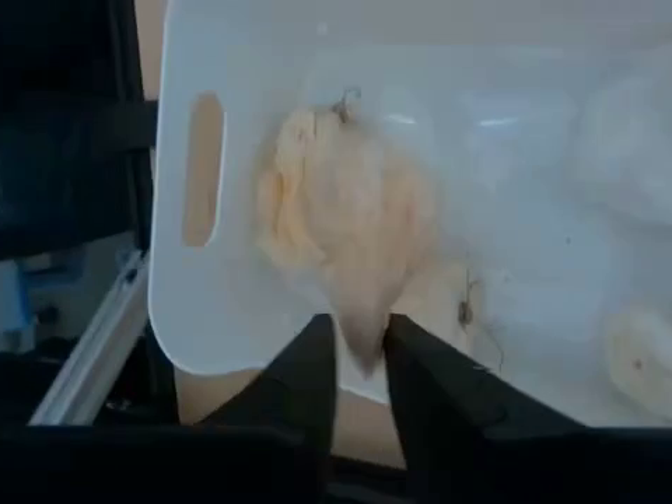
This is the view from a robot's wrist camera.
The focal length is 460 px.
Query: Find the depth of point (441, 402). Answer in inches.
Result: 2.7 inches
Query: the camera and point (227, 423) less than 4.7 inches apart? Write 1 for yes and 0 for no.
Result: 1
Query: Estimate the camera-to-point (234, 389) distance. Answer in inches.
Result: 10.1 inches
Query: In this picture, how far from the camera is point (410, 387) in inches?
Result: 3.3 inches
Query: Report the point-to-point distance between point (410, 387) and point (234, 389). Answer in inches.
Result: 7.7 inches
